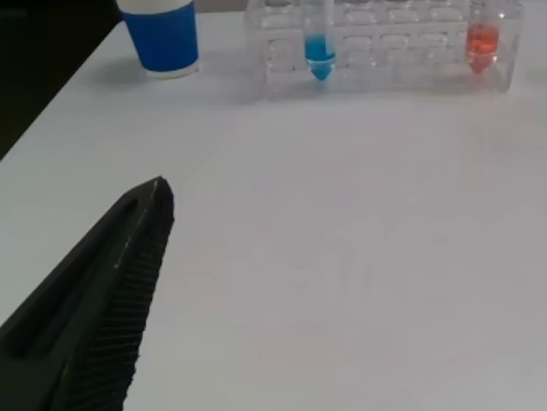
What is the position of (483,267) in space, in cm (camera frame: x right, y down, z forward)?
(12.4, 3.6, 29.5)

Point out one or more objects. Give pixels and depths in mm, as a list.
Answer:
- blue tube (316,26): 451 mm

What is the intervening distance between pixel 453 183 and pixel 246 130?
17.8 centimetres

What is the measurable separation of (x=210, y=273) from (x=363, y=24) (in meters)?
0.26

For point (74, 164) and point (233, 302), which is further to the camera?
point (74, 164)

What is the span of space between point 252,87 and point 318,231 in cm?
21.9

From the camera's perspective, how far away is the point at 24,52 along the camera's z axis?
2.71m

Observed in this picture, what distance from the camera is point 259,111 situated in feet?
1.53

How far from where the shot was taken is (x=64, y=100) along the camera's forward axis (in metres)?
0.52

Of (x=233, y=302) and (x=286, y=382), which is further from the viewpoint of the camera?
(x=233, y=302)

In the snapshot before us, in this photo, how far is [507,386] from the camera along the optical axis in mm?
234

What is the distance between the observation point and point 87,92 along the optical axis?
1.748 feet

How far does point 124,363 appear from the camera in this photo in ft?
0.29

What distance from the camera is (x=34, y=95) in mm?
2332

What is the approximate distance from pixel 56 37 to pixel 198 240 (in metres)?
2.86

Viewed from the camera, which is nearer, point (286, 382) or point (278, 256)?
point (286, 382)

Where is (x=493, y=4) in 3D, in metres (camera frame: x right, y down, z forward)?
(0.187, -0.171, 0.427)

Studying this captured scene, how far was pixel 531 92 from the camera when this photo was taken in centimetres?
45.2
